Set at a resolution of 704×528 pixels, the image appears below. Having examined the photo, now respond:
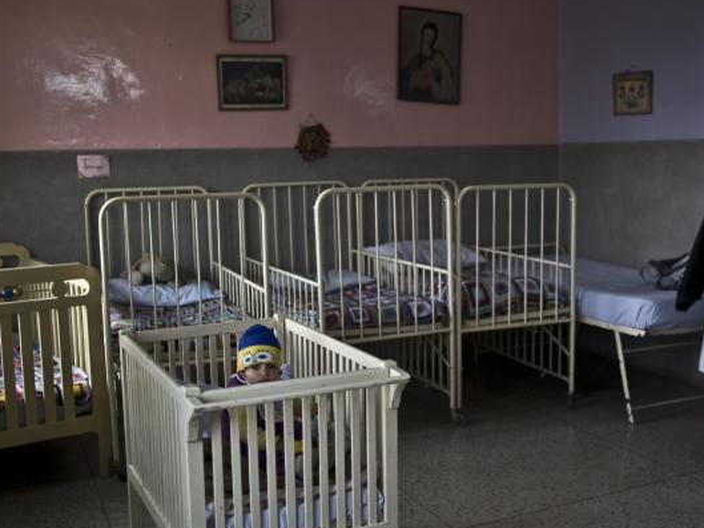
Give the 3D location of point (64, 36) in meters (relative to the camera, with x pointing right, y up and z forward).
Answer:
(-1.58, 1.25, 4.83)

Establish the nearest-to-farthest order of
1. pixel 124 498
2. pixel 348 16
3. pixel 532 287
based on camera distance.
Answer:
pixel 124 498
pixel 532 287
pixel 348 16

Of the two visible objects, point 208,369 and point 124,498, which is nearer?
point 124,498

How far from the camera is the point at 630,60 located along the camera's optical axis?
5.38 m

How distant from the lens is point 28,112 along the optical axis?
4.80m

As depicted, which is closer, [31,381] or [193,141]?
[31,381]

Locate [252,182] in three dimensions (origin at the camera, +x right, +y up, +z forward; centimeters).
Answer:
(-60, 50, 531)

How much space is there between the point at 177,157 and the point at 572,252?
7.71 feet

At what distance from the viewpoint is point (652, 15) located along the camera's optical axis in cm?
516

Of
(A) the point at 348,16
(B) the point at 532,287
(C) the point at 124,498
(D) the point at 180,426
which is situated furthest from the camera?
(A) the point at 348,16

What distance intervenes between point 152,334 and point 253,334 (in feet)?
1.52

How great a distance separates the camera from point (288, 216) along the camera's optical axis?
5418mm

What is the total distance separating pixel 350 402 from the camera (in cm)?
225

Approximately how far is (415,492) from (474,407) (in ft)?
3.97

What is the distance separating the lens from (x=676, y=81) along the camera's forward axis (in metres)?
5.00

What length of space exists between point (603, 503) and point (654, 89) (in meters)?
2.86

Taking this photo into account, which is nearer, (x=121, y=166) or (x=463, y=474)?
(x=463, y=474)

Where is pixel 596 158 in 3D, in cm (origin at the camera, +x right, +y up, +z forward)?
(165, 71, 573)

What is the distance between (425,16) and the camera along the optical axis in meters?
5.66

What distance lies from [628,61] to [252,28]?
2.36 m

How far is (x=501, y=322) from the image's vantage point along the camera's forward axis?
14.5ft

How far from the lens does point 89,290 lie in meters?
3.61

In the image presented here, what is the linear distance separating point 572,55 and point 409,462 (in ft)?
11.1
